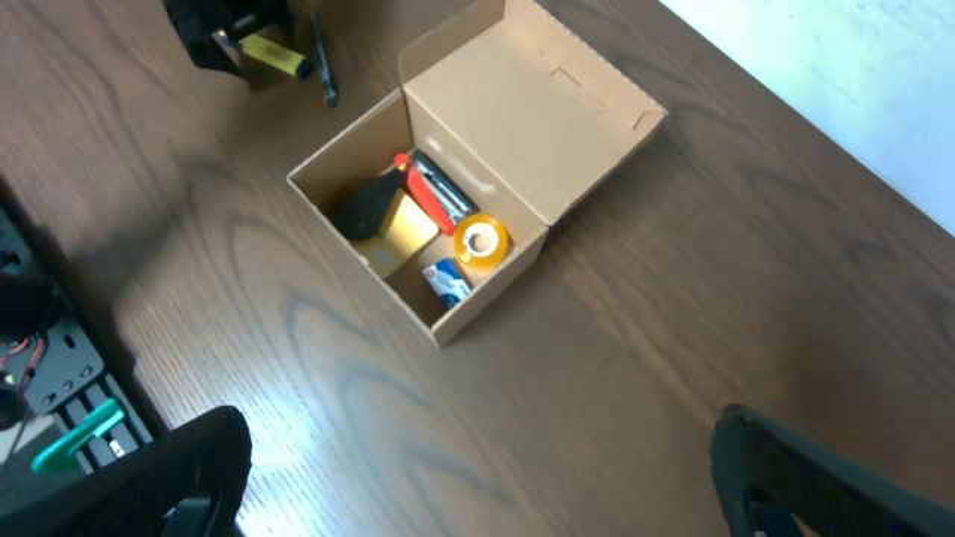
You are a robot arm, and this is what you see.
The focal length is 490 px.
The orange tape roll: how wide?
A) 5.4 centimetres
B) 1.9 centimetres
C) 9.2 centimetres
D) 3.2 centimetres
A) 5.4 centimetres

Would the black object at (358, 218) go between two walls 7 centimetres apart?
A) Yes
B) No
A) Yes

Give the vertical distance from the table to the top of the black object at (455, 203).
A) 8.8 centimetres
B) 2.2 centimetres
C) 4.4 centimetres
B) 2.2 centimetres

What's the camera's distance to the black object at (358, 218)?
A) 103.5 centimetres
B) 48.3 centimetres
B) 48.3 centimetres

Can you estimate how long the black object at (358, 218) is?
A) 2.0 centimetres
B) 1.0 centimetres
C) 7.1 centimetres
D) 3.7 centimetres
C) 7.1 centimetres

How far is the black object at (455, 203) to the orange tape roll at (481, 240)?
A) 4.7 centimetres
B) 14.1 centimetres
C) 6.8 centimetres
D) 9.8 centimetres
A) 4.7 centimetres

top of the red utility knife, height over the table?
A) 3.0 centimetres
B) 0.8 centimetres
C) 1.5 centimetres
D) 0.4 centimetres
A) 3.0 centimetres

